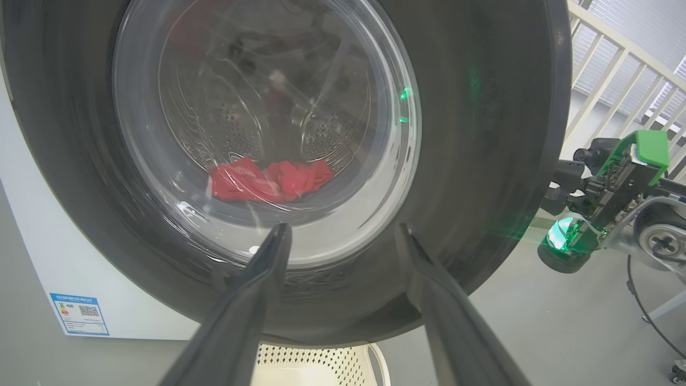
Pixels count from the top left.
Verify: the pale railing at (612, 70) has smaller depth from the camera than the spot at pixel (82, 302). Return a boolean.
False
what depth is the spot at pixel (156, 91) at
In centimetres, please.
29.6 cm
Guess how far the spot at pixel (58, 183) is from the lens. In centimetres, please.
25.6 cm
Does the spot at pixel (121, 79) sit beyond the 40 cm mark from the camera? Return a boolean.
False
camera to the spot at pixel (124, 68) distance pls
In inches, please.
10.3 in
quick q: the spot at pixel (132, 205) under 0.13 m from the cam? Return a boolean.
False
